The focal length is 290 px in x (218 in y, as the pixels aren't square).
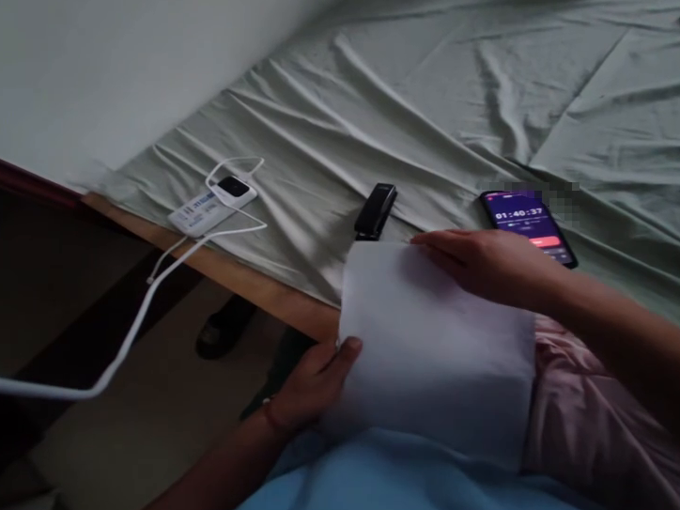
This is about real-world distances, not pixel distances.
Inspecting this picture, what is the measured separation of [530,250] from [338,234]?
268 millimetres

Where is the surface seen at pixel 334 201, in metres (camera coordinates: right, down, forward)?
(-0.009, -0.116, 0.481)

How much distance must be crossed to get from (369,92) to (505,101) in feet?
0.84

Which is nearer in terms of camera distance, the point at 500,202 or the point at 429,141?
the point at 500,202

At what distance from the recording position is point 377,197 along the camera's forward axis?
423mm

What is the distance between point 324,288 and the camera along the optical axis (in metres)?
0.42

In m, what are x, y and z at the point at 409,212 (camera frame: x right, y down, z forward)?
(0.108, -0.087, 0.450)

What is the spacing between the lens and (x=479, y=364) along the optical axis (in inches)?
12.23

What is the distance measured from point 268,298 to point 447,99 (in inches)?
22.34

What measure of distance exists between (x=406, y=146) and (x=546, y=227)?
28.1 centimetres

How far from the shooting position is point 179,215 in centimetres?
50.0

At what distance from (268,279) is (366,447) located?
0.28 m

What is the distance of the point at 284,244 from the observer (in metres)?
0.47

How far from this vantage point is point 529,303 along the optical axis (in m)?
0.23

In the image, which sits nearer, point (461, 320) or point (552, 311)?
point (552, 311)

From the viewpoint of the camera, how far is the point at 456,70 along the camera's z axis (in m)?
0.56

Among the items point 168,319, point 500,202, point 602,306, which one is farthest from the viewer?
point 168,319

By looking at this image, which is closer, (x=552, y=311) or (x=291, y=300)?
(x=552, y=311)

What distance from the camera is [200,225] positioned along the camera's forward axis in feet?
1.60

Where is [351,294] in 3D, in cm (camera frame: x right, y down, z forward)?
(1.3, 5.6, 31.9)

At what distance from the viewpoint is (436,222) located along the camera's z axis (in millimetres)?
432

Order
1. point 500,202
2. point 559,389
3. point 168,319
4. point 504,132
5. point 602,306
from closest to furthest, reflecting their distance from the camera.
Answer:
point 602,306 → point 559,389 → point 500,202 → point 504,132 → point 168,319

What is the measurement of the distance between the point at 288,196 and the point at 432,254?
0.31 meters
